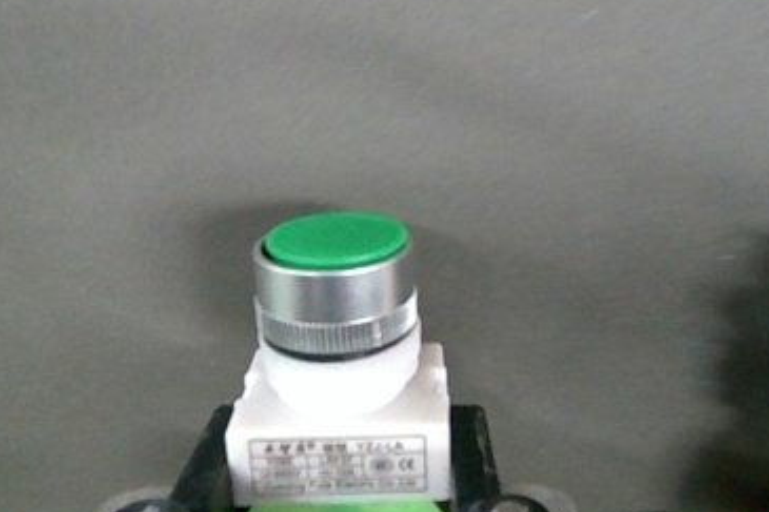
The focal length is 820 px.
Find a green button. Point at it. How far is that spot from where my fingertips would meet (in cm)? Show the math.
Where the fingertips would meet: pixel (351, 488), depth ≈ 16.4 cm
Green button: pixel (327, 243), depth ≈ 14.1 cm
Ahead = object depth − fingertip depth = 14.1 − 16.4 = -2.3 cm
Right of the fingertips ≈ -0.3 cm
Down from the fingertips ≈ -5.1 cm
Total distance = √(ahead² + right² + down²) = √((-2.3)² + (-0.3)² + (-5.1)²) = 5.6 cm
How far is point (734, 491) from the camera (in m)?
0.18
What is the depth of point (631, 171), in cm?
16.0
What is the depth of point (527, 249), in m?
0.16
